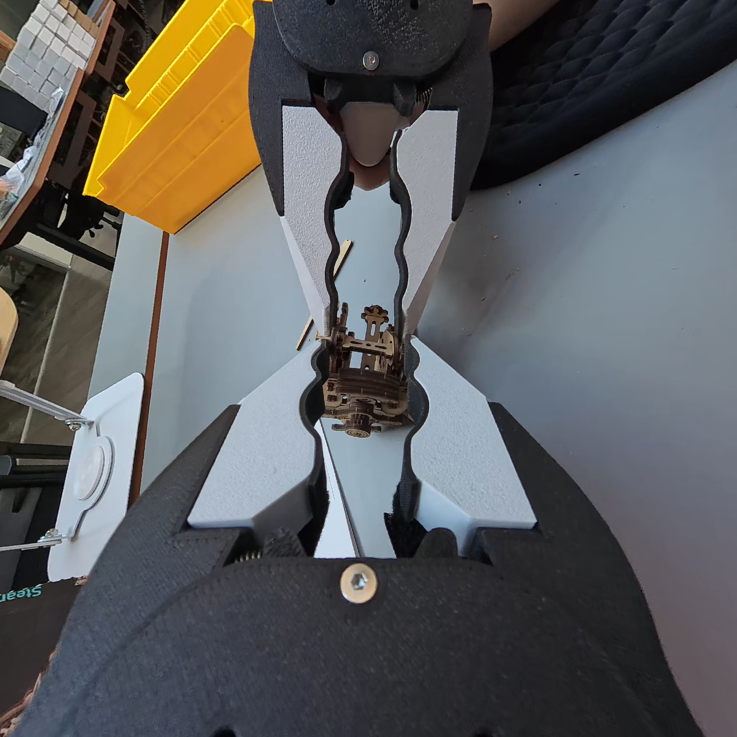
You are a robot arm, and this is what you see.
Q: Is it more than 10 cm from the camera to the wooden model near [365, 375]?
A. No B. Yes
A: B. Yes
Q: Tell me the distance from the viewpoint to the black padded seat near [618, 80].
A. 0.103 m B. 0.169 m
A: B. 0.169 m
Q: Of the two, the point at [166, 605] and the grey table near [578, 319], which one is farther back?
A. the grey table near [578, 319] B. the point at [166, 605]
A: A. the grey table near [578, 319]
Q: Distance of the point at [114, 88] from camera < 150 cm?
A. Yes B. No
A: B. No
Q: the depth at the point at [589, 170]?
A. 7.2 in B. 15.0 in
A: A. 7.2 in
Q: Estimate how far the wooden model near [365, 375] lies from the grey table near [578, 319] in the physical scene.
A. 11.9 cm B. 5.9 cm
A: A. 11.9 cm
